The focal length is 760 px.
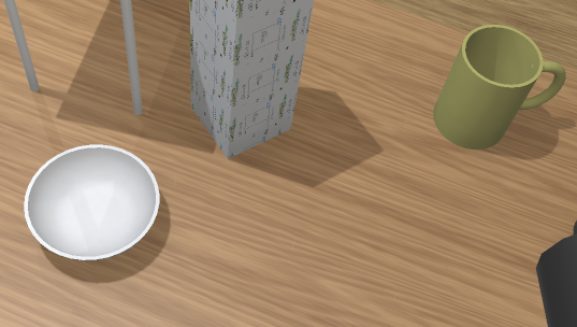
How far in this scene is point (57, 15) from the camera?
76.3 cm

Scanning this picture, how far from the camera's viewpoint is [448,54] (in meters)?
0.787

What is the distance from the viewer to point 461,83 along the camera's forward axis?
0.672m

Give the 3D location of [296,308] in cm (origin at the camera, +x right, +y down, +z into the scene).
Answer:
(0.6, 11.8, 61.9)

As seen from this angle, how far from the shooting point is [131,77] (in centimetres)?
66.2

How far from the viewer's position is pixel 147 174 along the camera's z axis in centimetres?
64.0

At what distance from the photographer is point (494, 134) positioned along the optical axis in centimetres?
70.9

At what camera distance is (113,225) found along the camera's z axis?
0.638m

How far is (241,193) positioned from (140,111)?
126mm

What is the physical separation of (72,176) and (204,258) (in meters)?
0.136

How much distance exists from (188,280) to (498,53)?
13.80 inches

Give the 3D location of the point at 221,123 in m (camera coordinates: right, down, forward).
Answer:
(-0.058, -0.035, 0.661)

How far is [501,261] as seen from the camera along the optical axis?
662 millimetres

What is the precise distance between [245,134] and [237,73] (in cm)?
9.3
